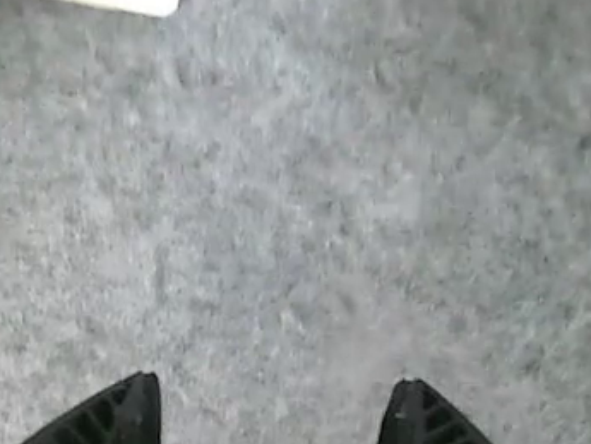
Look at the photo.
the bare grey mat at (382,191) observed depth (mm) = 216
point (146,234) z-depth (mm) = 213
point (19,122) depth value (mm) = 204
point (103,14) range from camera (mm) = 201
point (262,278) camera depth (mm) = 219
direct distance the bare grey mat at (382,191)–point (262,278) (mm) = 41
